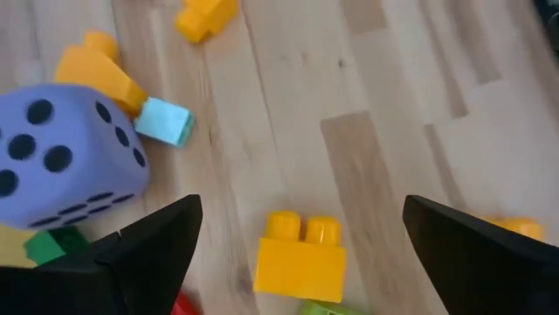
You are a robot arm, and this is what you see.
Seen from the camera, does reaching the pale blue brick at pixel (163, 122) from its right put the hand between the yellow block at pixel (300, 261) and the pale blue brick at pixel (163, 122)? Answer: yes
From the camera's angle, does the yellow block at pixel (300, 261) head right if it's pushed away from the pale blue brick at pixel (163, 122)? Answer: yes
If the image were displayed upside down on a monitor, which of the yellow block at pixel (300, 261) or the pale blue brick at pixel (163, 122) would a viewer see further up the screen? Answer: the yellow block
